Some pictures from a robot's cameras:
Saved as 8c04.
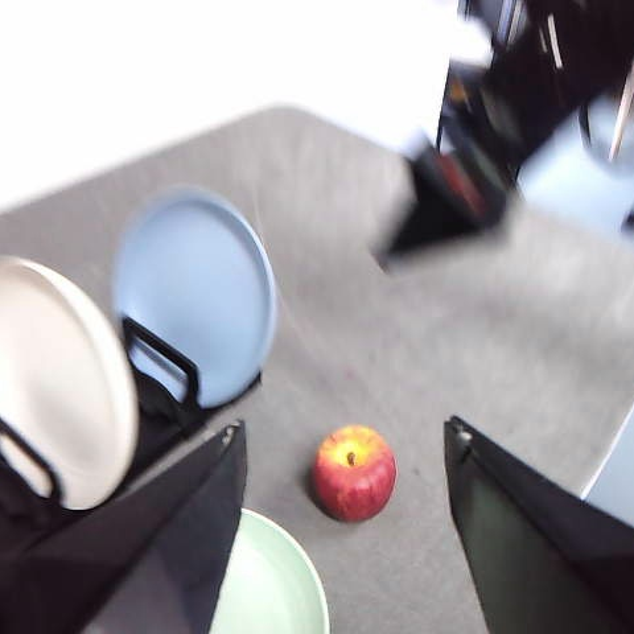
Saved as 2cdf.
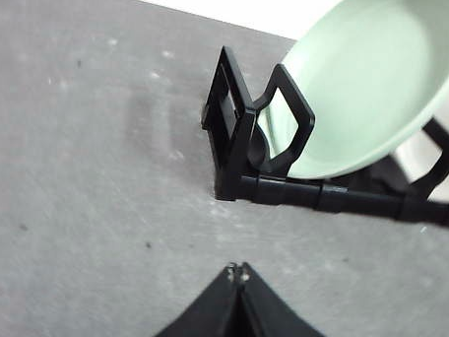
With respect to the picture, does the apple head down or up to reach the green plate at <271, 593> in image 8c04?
down

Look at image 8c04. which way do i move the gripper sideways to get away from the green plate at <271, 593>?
right

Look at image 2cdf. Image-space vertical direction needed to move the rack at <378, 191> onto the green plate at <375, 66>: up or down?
up

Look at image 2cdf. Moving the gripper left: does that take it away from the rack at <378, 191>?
Yes.

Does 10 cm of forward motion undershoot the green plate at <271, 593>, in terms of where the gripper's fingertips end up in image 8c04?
Yes.

